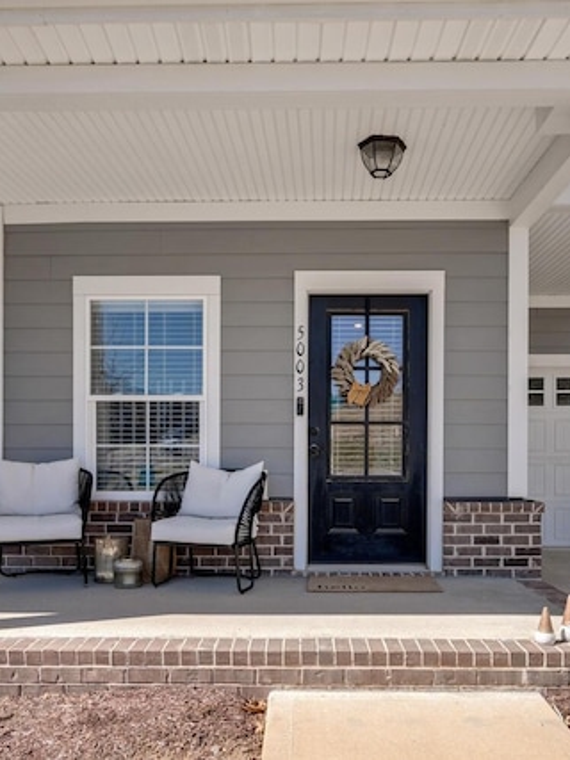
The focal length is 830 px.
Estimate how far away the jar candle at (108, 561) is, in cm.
488.3
